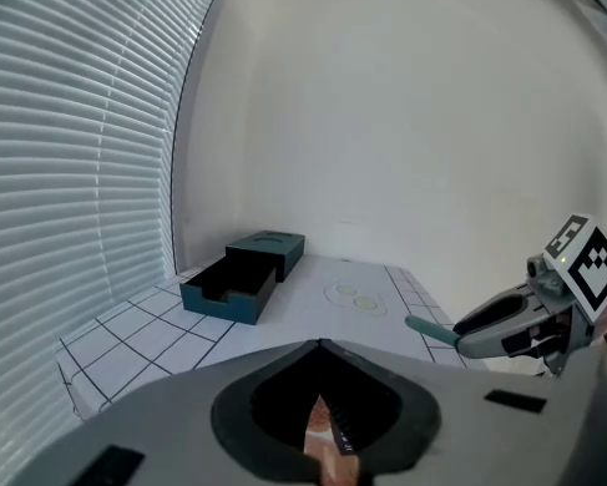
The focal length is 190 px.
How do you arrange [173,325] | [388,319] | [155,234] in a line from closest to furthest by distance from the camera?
[173,325], [388,319], [155,234]

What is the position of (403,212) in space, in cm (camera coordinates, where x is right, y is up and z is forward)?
(31.6, 10.0, 55.1)

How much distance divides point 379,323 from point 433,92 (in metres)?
0.725

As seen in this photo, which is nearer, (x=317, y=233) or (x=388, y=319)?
(x=388, y=319)

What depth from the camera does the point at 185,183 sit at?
0.391 m

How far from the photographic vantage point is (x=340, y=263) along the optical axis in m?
0.577

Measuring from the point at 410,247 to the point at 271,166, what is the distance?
53.2cm

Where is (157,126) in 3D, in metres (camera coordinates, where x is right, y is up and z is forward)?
(-0.311, 0.250, 0.312)

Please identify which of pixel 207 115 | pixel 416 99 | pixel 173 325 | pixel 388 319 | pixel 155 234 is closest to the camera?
pixel 173 325

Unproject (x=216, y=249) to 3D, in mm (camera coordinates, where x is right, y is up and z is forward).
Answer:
(-264, -19, 543)

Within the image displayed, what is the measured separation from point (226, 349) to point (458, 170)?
2.507 feet

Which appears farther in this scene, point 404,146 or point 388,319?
point 404,146

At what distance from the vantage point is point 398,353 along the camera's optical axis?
22.3cm

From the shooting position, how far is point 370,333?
10.51 inches

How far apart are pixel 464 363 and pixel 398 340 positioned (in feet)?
0.353

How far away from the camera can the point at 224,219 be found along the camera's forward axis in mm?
571

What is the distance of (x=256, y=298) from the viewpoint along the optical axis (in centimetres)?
25.8

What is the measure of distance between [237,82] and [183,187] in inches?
15.41

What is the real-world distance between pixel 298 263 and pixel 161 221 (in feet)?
1.207

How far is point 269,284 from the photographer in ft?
1.104

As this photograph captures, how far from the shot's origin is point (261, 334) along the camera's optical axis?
245 mm

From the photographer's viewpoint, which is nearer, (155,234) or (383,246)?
(155,234)

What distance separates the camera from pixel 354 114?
51.8 centimetres
